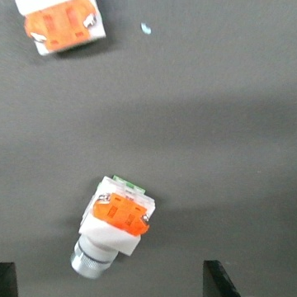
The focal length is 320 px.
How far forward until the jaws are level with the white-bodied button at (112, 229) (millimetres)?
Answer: 35 mm
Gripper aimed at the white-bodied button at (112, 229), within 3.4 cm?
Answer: Yes
